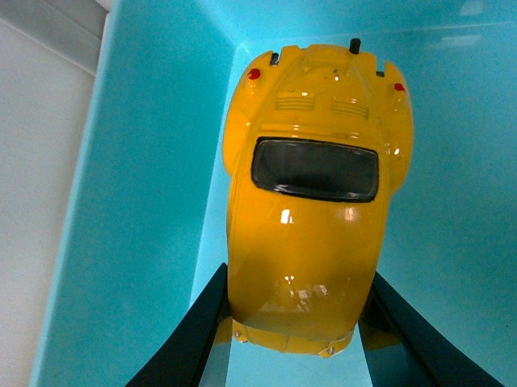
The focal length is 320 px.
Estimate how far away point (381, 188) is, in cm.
7.1
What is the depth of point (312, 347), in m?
0.085
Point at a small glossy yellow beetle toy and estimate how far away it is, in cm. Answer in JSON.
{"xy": [318, 141], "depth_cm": 6.9}
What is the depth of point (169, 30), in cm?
16.8
